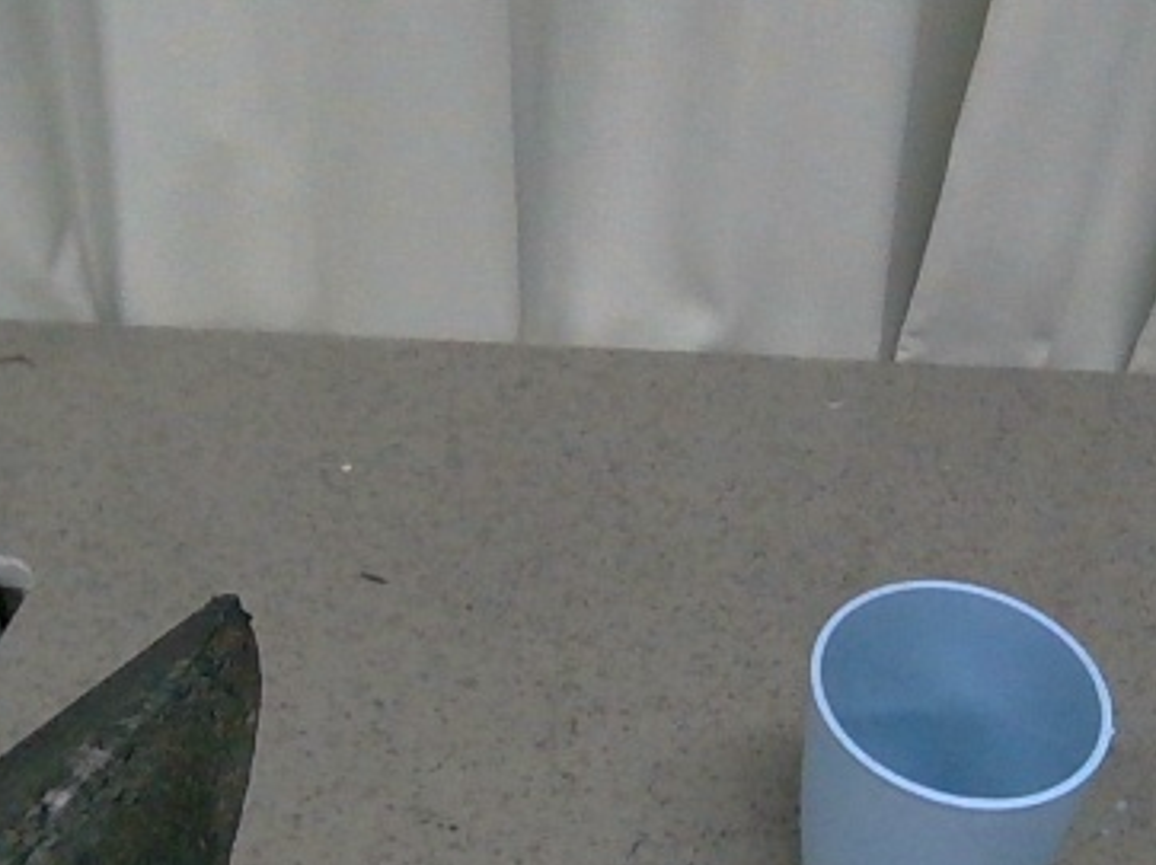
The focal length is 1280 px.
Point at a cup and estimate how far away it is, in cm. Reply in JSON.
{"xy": [959, 726], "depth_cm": 38.3}
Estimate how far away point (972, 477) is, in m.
0.589
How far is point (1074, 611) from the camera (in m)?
0.517
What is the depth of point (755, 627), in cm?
49.6
